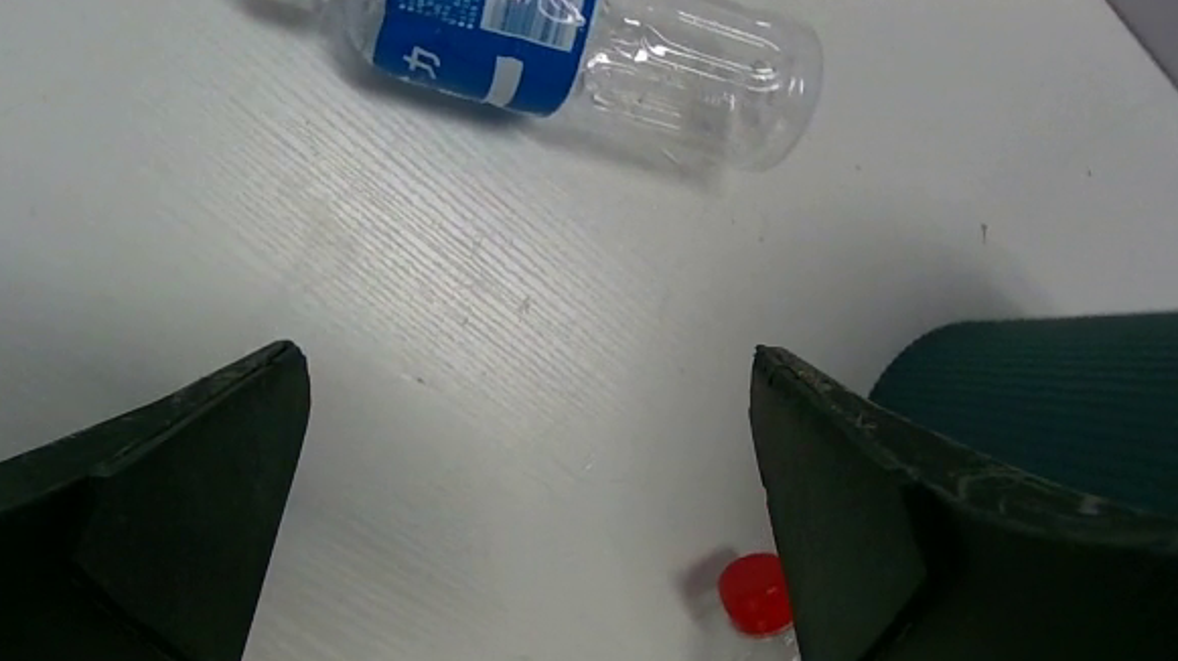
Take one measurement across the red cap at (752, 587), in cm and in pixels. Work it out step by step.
True span ≈ 3.1 cm
Opposite edges: (744, 556), (764, 634)
Apparent span = √((764 − 744)² + (634 − 556)²) = 81 px
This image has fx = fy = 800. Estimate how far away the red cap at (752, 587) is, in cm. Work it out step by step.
Depth = focal length × true span ÷ apparent span = 800 × 3.1 ÷ 81 = 30.6 cm
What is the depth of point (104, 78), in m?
0.274
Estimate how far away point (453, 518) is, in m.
0.313
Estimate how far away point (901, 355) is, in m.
0.394
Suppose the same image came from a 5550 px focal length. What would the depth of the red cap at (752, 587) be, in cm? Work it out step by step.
Depth = focal length × true span ÷ apparent span = 5550 × 3.1 ÷ 81 = 212.4 cm
